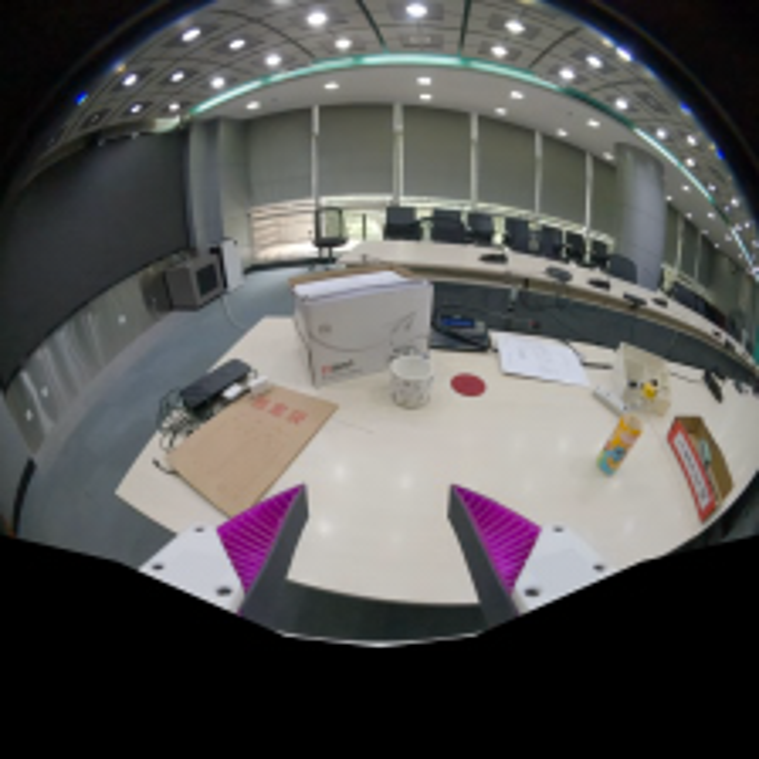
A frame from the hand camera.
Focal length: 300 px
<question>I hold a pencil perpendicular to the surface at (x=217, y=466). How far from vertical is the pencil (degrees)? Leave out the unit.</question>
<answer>3</answer>
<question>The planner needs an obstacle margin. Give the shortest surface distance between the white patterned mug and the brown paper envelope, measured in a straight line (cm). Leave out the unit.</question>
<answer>12.8</answer>
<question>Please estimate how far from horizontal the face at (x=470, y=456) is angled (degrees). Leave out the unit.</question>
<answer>0</answer>
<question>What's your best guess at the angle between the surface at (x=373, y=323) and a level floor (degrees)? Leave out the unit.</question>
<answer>90</answer>
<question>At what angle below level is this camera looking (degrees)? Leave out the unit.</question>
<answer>35</answer>
